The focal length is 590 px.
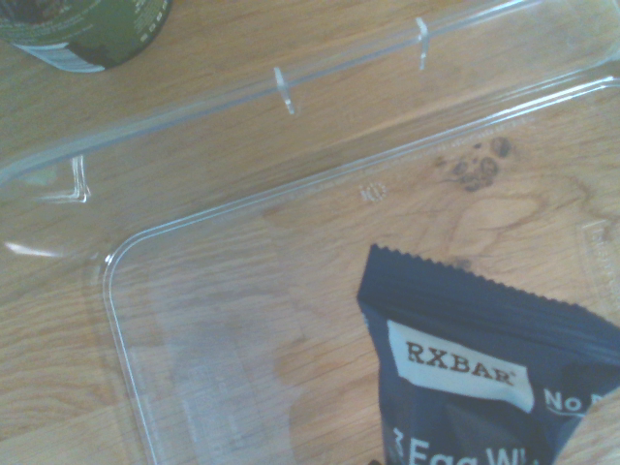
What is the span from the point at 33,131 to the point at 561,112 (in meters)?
0.214

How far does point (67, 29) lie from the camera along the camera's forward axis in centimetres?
20.7

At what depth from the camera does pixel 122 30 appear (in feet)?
0.740

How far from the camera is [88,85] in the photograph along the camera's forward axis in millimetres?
246

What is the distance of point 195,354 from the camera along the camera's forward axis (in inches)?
9.26

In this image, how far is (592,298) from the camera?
0.227m

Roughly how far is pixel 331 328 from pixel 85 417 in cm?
10.4

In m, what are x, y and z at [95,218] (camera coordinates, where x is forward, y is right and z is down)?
(0.242, -0.088, -0.004)

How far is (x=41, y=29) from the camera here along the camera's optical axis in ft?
0.665

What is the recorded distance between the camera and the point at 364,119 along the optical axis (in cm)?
23.8

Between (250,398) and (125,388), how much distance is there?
0.165ft

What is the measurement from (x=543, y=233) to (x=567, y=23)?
84 millimetres

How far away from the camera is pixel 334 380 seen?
231mm

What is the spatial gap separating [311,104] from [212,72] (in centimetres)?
4.3

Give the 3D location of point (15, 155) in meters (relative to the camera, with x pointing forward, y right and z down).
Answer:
(0.246, -0.122, -0.030)

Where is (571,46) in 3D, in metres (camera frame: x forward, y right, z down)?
(0.234, 0.103, -0.072)

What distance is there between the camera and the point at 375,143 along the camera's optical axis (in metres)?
0.237

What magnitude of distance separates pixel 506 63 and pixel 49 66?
0.614ft
